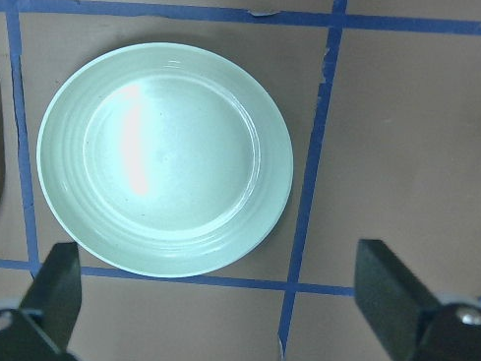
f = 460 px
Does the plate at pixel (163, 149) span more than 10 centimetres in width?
yep
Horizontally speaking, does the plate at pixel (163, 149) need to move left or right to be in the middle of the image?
right
